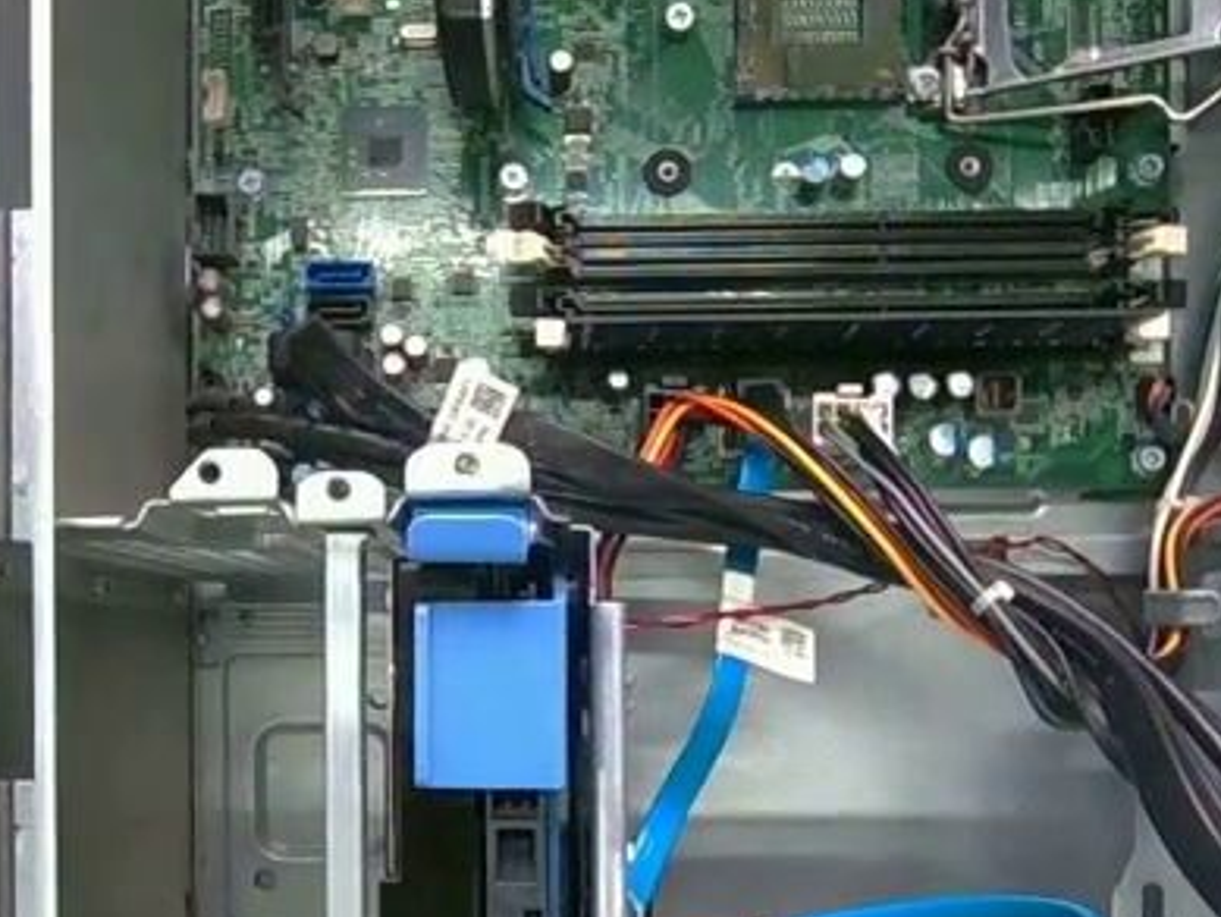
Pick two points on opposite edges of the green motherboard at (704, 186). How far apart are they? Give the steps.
Physical span ≈ 24.3 cm
Edge pixels: (199, 186), (1169, 186)
Span in pixels = 1169 − 199 = 970 px
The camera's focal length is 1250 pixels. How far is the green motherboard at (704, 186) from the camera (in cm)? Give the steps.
Depth = focal length × physical span ÷ span in pixels = 1250 × 24.3 ÷ 970 = 31.3 cm
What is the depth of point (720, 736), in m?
0.262
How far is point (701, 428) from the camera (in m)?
0.287
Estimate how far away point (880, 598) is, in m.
0.329
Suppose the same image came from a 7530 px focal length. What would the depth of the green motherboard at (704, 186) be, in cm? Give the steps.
Depth = focal length × physical span ÷ span in pixels = 7530 × 24.3 ÷ 970 = 188.6 cm
